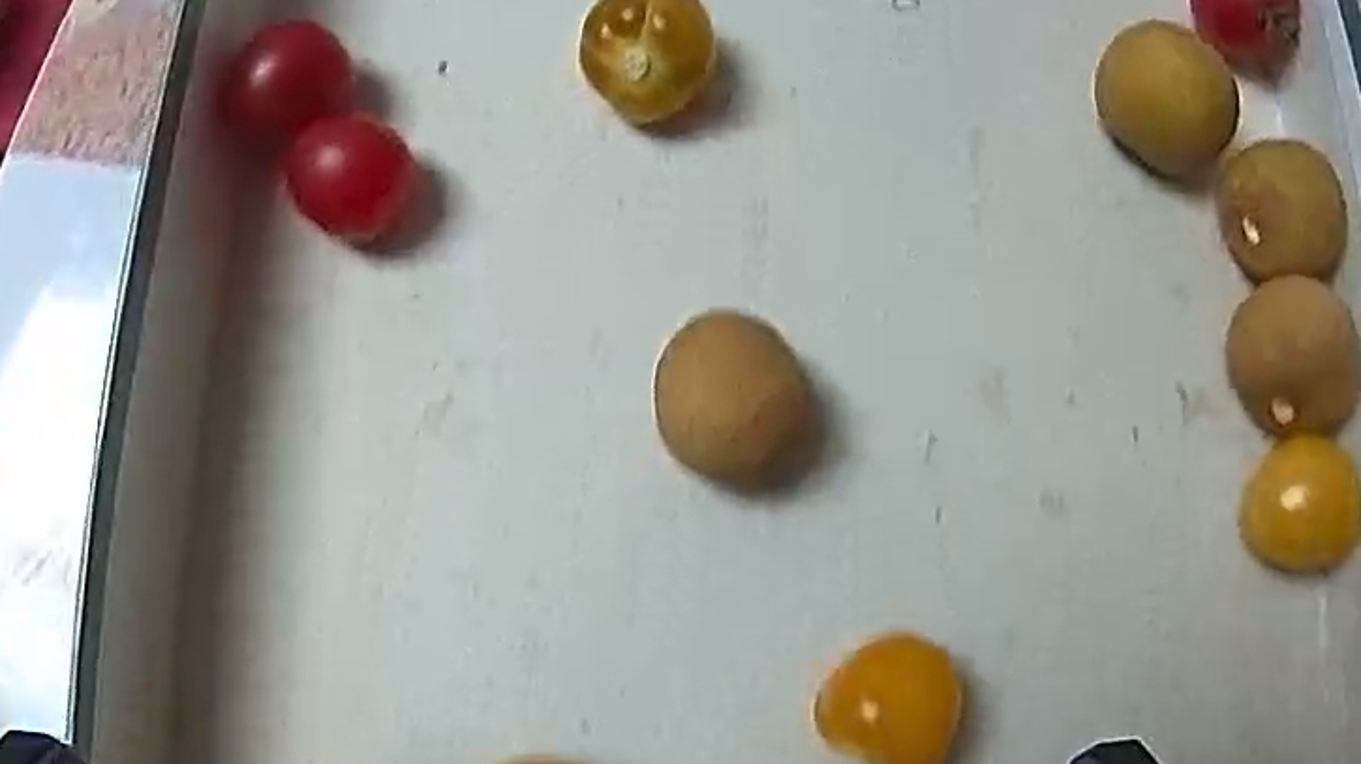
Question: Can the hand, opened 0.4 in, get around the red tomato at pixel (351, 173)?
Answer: no

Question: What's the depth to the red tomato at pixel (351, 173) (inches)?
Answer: 7 in.

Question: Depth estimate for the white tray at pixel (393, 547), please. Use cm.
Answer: About 19 cm from the camera.

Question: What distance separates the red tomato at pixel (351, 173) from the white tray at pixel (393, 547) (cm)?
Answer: Roughly 6 cm.

